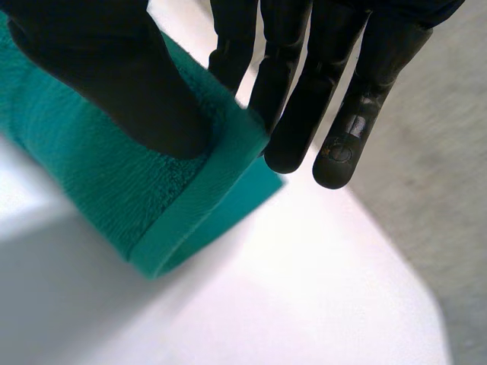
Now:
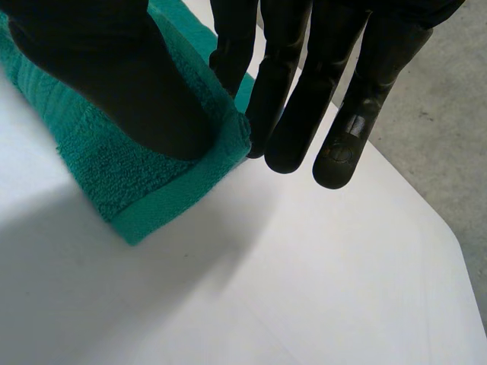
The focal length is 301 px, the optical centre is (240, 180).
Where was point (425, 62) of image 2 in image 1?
[414, 135]
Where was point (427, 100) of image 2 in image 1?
[414, 170]
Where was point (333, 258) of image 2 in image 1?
[314, 348]
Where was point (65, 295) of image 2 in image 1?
out of view
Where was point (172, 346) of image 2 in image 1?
out of view
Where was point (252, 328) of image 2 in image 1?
out of view
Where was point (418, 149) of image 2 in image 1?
[405, 215]
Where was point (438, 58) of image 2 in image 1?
[426, 133]
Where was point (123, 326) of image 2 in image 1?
out of view
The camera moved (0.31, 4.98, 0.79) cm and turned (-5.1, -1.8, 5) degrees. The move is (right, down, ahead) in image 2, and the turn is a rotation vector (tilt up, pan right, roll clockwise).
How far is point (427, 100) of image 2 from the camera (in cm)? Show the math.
In image 1: (414, 170)
Lens distortion: small
With the camera's turn undone = (414, 170) rotated by (5.1, 1.8, -5) degrees = (426, 127)
Disparity in y = 127 - 100 = 27 px
Pixels from centre = 127 - 180 = -53 px
Depth = (focal length × move down - pixels from centre × move ahead) / disparity = (301 × 4.98 - (-53) × 0.79) / 27 = (1498.98 - (-41.87)) / 27 = 1540.85 / 27 = 57.1 cm
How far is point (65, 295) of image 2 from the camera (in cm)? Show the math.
In image 1: out of view, so can't triangulate
Estimated depth ≈ 12.5 cm
